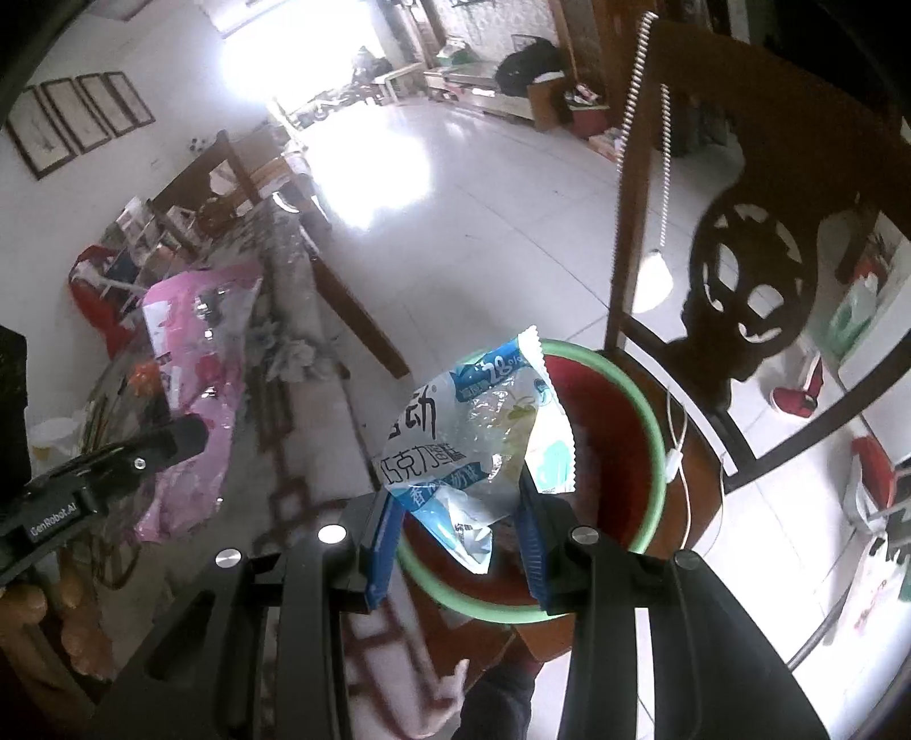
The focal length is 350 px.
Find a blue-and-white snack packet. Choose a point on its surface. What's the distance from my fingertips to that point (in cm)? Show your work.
Where the fingertips would meet: at (458, 480), depth ~ 12.9 cm
Blue-and-white snack packet: at (466, 432), depth ~ 10.0 cm
Forward = object depth - fingertip depth = 10.0 - 12.9 = -2.9 cm
Right of the fingertips ~ 0.2 cm
Down from the fingertips ~ -2.2 cm
Total distance = sqrt(forward**2 + right**2 + down**2) = sqrt((-2.9)**2 + 0.2**2 + (-2.2)**2) = 3.6 cm
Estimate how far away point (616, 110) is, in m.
1.43
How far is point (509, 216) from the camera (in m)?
1.48
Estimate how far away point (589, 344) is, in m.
1.06
